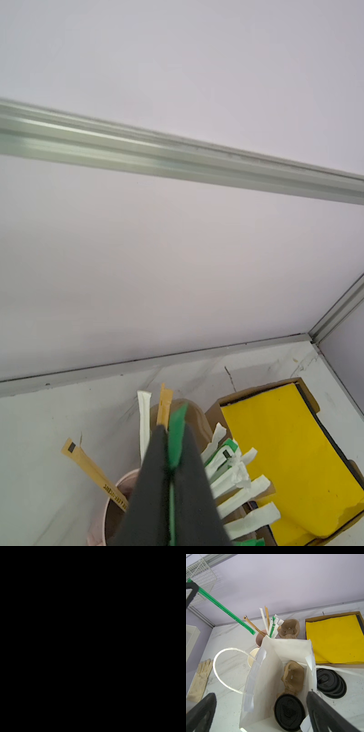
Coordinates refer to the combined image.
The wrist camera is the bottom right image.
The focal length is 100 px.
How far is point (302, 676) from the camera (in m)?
0.420
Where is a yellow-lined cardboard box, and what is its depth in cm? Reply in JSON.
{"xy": [338, 640], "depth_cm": 40.7}
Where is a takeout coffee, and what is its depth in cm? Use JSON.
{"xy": [288, 711], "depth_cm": 28.8}
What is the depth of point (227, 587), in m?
0.559
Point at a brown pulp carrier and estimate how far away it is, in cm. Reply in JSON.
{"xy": [293, 675], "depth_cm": 43.6}
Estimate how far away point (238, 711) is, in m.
0.475
